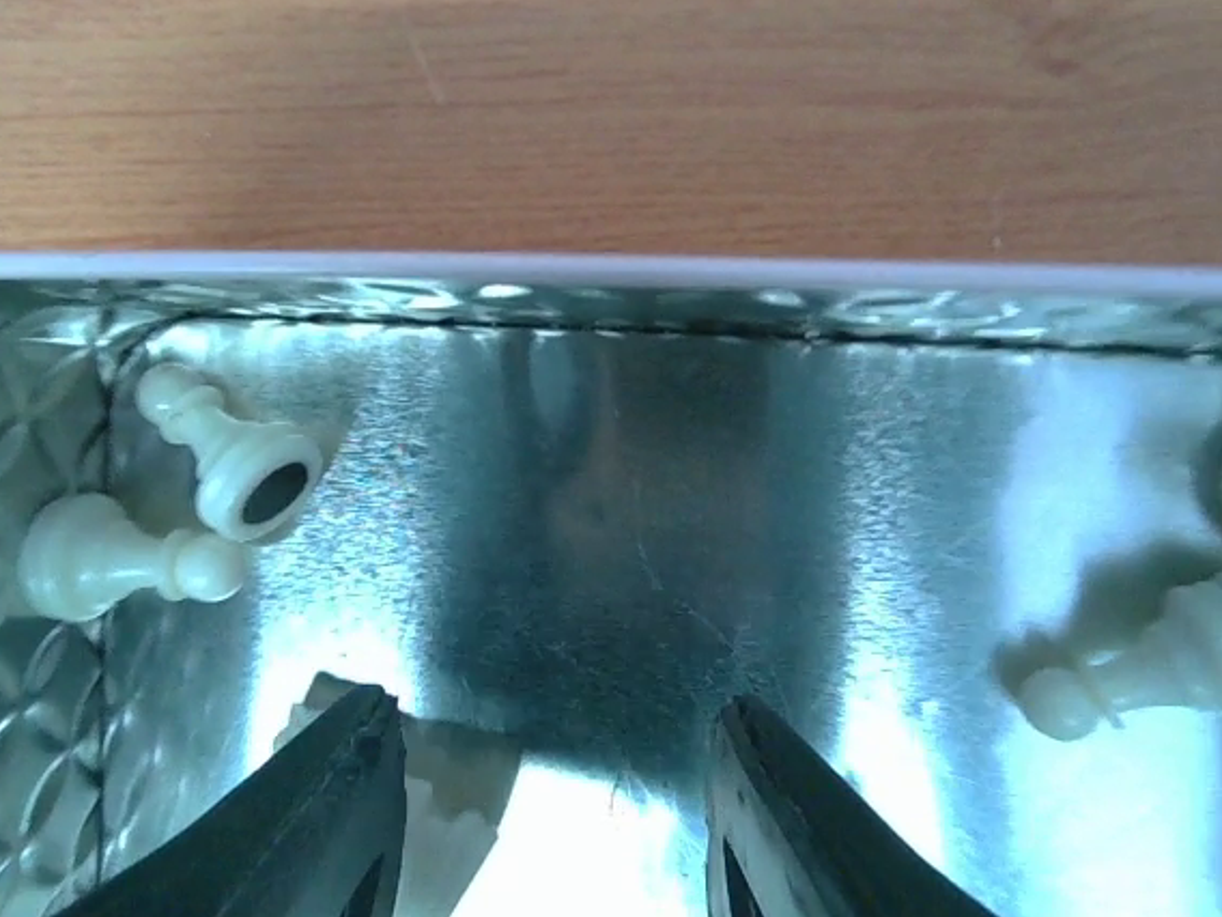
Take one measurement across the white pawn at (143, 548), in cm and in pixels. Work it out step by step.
Physical size ≈ 2.3 cm
Edges: (17, 567), (217, 537)
Size in the image = √((217 − 17)² + (567 − 537)²) = 202 px
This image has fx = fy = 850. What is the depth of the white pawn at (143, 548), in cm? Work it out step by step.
Distance = focal length × physical size / size in the image = 850 × 2.3 / 202 = 9.7 cm
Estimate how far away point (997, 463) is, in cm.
10.2
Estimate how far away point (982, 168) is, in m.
0.104
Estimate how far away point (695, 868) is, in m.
0.108
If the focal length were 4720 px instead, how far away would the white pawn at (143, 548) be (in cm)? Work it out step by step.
Distance = focal length × physical size / size in the image = 4720 × 2.3 / 202 = 53.7 cm
